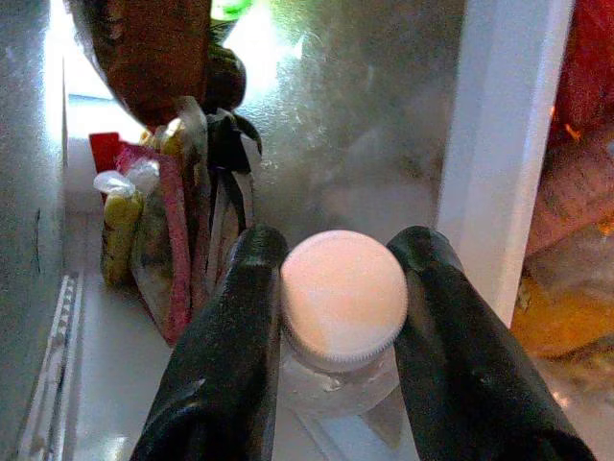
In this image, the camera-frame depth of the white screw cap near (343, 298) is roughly 0.081 m.
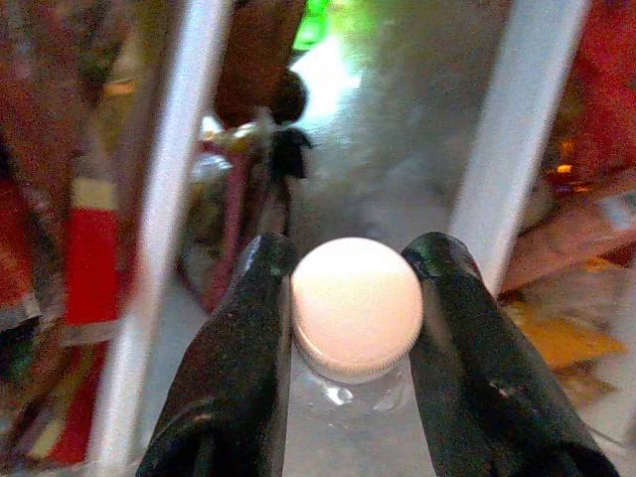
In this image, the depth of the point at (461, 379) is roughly 0.061 m.
